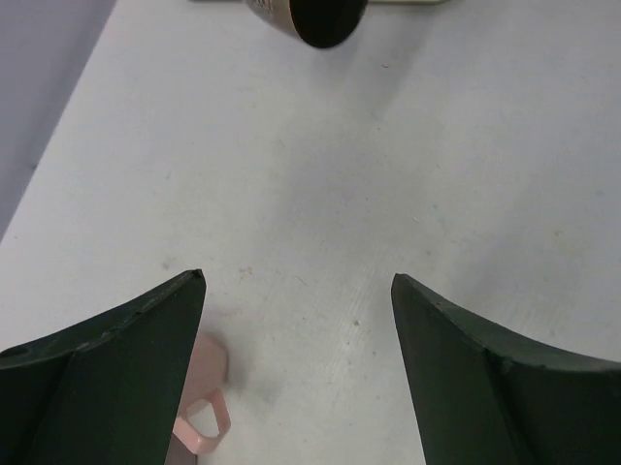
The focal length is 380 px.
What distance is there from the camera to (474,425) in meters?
0.075

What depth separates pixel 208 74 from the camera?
1.470ft

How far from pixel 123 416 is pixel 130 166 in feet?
1.429

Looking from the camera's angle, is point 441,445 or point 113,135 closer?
point 441,445

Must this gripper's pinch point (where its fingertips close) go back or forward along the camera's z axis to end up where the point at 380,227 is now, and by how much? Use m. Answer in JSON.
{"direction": "forward", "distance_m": 0.216}

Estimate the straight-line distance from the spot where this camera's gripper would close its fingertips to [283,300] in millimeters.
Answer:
241

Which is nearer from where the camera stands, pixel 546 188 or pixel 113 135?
pixel 546 188

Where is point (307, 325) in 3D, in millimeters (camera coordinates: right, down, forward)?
(-1, 87, 375)

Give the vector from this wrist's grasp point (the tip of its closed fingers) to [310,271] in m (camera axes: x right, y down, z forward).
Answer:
(0.007, 0.018, 0.231)

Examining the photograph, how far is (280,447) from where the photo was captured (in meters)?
0.368

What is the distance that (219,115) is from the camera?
1.428 ft

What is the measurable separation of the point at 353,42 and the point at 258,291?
0.913ft

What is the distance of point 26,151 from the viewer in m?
0.517

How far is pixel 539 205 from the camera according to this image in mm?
326

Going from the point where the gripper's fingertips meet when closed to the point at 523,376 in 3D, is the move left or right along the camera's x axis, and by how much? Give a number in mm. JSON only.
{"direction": "right", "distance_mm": 38}

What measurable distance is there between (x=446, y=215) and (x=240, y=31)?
31.6cm

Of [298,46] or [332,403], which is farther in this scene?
[298,46]

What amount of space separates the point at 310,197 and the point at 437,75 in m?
0.171

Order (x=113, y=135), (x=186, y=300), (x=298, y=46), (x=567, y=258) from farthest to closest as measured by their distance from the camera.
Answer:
(x=113, y=135)
(x=298, y=46)
(x=567, y=258)
(x=186, y=300)

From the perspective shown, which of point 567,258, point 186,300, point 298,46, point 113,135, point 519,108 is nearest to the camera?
point 186,300

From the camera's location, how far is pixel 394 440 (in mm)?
338

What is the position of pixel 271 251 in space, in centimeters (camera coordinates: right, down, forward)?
(-3.9, 1.5, 39.6)

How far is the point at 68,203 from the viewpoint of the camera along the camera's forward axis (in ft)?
1.604

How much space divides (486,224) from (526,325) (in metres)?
0.092

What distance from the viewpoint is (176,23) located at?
18.61 inches

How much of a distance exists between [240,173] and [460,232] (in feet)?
0.767

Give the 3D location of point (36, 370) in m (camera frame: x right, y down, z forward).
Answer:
(-0.044, 0.022, 0.061)
